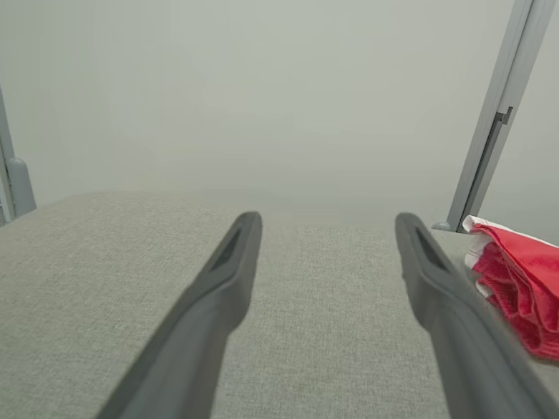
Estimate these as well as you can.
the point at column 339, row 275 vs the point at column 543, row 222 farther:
the point at column 543, row 222
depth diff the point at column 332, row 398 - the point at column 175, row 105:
-52.2 centimeters
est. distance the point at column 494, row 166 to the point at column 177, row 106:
65.8 centimeters
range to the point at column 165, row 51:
69.8 centimeters
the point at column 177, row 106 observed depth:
74.3 centimeters
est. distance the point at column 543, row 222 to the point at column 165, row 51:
85.3 centimeters
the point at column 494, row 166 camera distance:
65.1 centimeters
